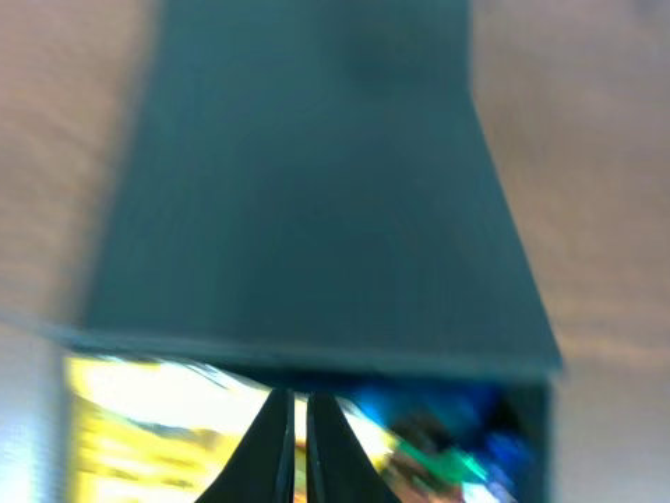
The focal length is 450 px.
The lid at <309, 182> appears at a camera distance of 212 millimeters.
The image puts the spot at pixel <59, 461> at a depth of 208 millimeters.
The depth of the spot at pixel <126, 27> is 241 millimeters.
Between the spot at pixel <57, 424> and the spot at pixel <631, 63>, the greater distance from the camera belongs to the spot at pixel <631, 63>.
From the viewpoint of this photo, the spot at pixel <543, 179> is 301 millimeters away.
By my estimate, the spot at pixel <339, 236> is 199 millimeters from the camera.
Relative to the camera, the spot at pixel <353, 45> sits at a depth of 276 millimeters.
